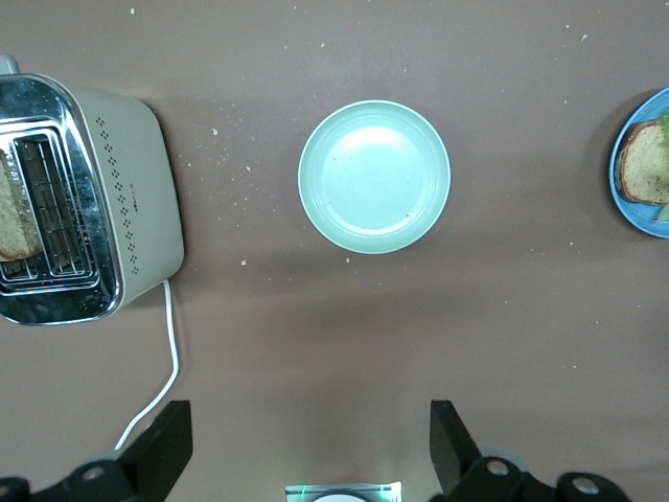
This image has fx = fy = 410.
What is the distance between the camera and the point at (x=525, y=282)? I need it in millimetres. About 577 millimetres.
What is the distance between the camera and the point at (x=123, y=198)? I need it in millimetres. About 428 millimetres.
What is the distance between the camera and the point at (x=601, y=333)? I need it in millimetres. About 590 millimetres.
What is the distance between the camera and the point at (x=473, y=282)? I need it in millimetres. About 580 millimetres.
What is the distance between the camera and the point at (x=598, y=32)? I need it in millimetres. About 497 millimetres.
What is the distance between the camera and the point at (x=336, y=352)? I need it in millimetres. About 617 millimetres.
